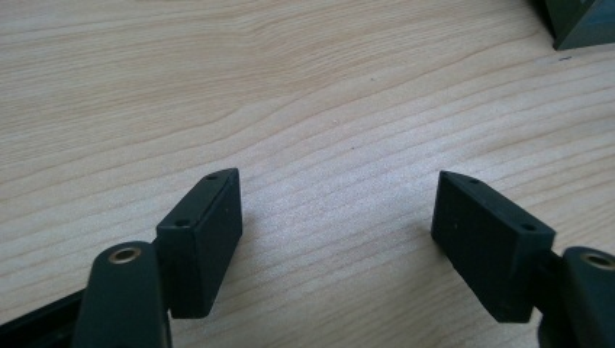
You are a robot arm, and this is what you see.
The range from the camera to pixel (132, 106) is one hundred thirty-seven millimetres.
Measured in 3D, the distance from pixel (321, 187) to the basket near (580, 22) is one hundred forty-two millimetres.
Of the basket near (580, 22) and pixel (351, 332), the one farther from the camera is the basket near (580, 22).
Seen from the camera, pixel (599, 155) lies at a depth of one hundred twenty-eight millimetres.
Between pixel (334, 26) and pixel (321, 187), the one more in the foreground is pixel (321, 187).
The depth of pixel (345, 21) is one hundred sixty-five millimetres.
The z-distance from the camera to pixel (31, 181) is one hundred twenty millimetres.
